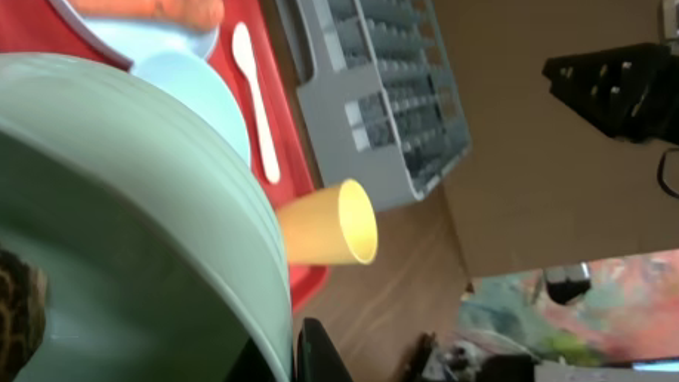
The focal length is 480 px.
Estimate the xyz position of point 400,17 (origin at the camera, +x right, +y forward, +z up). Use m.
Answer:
(0.103, 0.827, 0.299)

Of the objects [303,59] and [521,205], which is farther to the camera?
[521,205]

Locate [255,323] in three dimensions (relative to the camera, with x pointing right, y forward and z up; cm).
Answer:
(-1.3, 7.1, -2.0)

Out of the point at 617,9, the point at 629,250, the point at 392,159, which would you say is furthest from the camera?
the point at 629,250

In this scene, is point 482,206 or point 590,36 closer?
point 590,36

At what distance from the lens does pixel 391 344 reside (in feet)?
2.15

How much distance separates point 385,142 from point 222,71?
208 mm

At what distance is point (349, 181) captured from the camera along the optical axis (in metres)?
0.43

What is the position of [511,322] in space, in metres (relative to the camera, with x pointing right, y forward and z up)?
(0.889, 2.623, -0.682)

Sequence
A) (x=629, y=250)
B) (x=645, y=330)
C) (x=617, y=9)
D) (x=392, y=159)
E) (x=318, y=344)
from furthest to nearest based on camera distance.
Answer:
(x=645, y=330), (x=629, y=250), (x=617, y=9), (x=392, y=159), (x=318, y=344)

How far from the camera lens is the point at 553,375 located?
57.9cm

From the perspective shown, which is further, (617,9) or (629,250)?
(629,250)

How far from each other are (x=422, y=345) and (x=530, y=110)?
53.0 centimetres

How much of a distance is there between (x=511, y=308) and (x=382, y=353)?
86.33 inches

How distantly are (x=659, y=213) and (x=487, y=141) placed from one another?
1.109ft

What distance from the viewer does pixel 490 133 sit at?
1.03 metres

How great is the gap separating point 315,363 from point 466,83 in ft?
3.34

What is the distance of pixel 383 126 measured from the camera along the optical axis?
54.9 centimetres

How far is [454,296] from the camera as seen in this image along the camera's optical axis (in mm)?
982

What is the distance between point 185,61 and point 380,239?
439 millimetres

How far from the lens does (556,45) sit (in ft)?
3.14

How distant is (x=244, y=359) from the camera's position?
74 millimetres

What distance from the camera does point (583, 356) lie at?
100.53 inches
